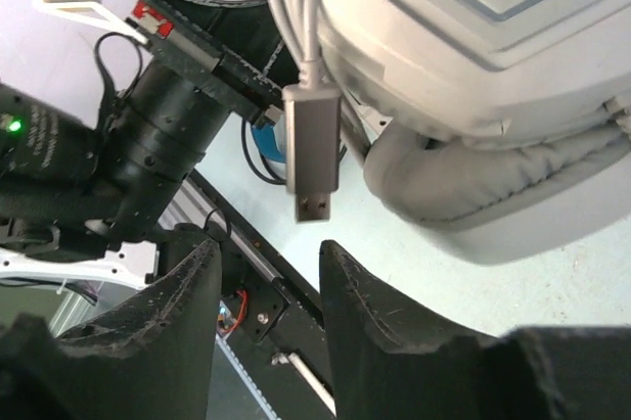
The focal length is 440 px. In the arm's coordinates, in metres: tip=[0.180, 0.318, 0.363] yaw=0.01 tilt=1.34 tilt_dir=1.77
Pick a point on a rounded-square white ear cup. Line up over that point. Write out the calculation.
Rounded-square white ear cup: pixel (503, 203)
Where the gripper would land: (510, 327)
Offset right in the picture ≈ 0.070 m
Offset up in the picture ≈ 0.007 m
Picture right, in the arm's axes = (cos(yaw), sin(yaw)) = (cos(0.01), sin(0.01)) = (1.000, 0.010)
Picture up, in the arm's axes = (-sin(yaw), cos(yaw)) = (-0.010, 1.000)
Move = offset right × picture right + offset up × picture up = 0.070 × (1.000, 0.010) + 0.007 × (-0.010, 1.000) = (0.070, 0.008) m
New position = tip + move = (0.180, 0.318) + (0.070, 0.008) = (0.250, 0.326) m
Distance to move = √(0.070² + 0.008²) = 0.070 m
Lined up to begin with (within 0.02 m)? 0.070 ≥ 0.02, so no
